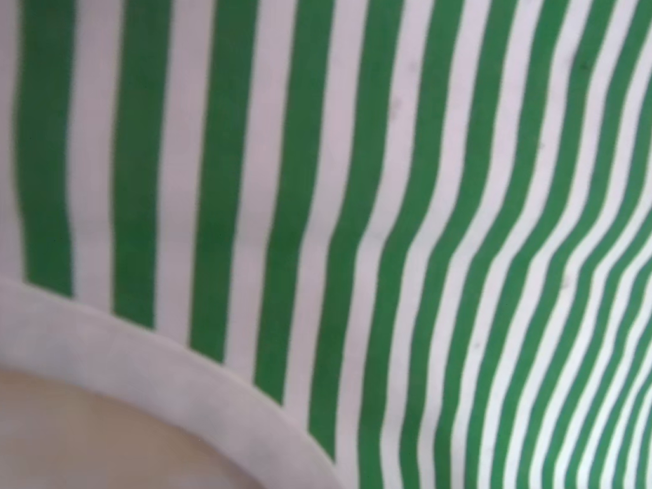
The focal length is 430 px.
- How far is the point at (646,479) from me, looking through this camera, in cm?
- Around 11.4 centimeters.
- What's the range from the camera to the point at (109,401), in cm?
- Approximately 7.2 centimeters.
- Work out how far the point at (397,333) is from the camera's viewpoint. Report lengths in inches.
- I'd say 3.1 inches.
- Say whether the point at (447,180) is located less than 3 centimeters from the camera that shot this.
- no
